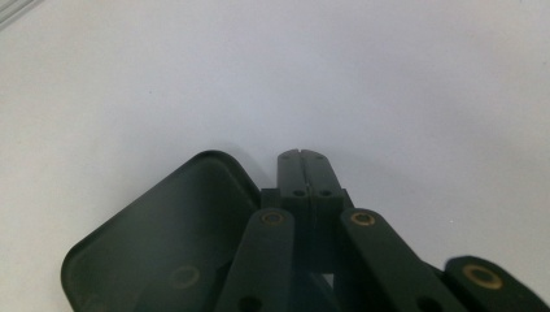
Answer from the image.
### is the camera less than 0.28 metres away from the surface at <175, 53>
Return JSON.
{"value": true}

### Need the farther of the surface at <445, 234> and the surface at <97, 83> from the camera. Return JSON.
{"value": "surface at <97, 83>"}

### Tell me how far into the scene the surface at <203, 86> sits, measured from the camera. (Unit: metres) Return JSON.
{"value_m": 0.125}

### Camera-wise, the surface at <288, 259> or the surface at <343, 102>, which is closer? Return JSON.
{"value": "surface at <288, 259>"}

